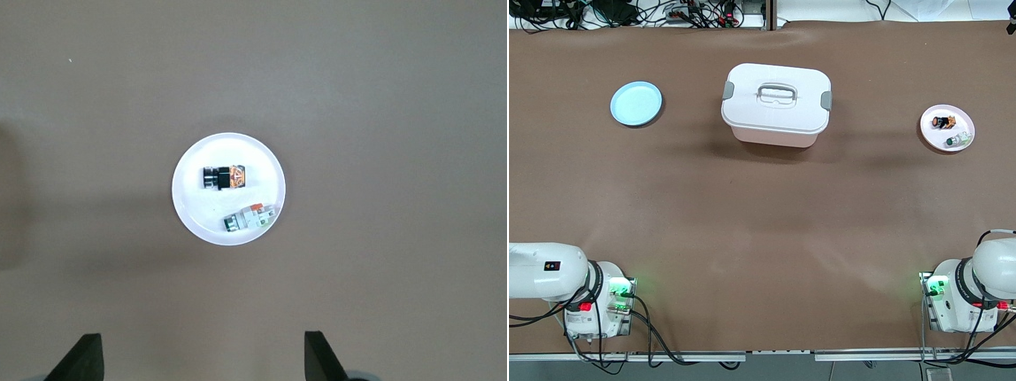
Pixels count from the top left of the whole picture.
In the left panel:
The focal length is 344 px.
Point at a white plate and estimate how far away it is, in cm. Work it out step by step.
Pixel: (193, 208)
Edge pixels: (172, 189), (285, 189)
Size in pixels = 285 - 172 = 113 px
True size ≈ 18.5 cm
Depth = focal length × true size / size in pixels = 344 × 18.5 / 113 = 56.3 cm
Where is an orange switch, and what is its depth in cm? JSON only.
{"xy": [224, 177], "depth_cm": 54.1}
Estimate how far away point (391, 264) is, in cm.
60.2
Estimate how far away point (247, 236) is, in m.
0.573
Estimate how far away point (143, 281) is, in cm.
60.7
